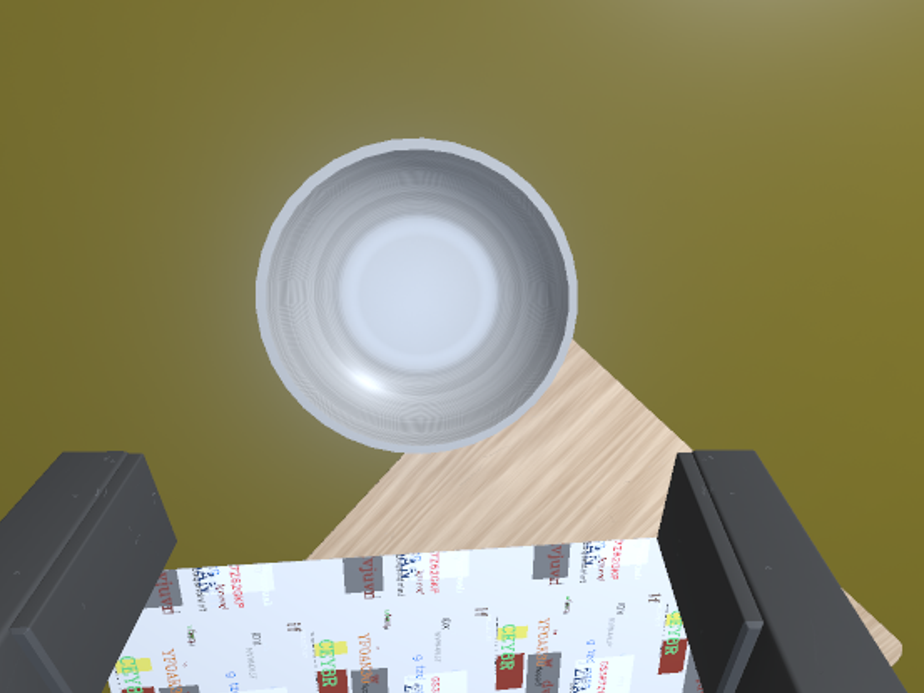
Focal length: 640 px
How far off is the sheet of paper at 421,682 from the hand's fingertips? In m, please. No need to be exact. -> 0.23 m
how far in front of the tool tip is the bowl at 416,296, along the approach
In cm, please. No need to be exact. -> 13 cm
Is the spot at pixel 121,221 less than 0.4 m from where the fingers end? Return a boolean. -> true
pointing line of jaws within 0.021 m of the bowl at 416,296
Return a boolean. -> false
